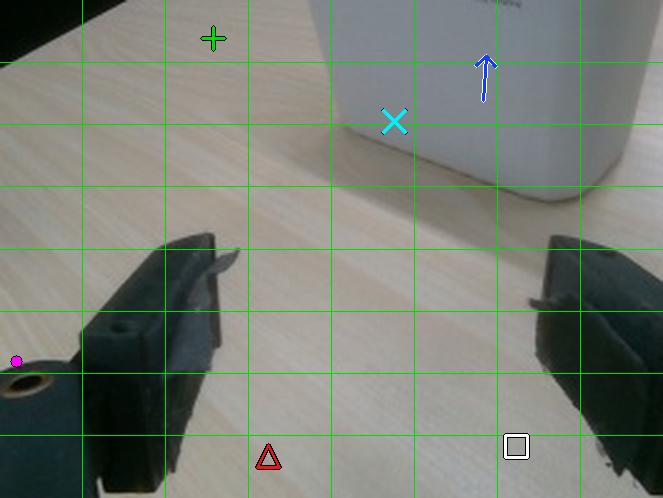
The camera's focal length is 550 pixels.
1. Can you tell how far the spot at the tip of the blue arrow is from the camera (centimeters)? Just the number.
20.3
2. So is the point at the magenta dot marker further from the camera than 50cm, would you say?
No
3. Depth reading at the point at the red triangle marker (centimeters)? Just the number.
18.6
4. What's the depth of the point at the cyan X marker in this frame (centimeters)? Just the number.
26.6
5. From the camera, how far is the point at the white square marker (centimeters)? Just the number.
17.2
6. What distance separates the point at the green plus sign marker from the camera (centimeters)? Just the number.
42.9
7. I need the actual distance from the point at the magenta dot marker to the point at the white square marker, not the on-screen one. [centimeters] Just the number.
20.8
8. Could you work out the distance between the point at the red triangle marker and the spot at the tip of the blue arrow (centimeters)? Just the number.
16.5
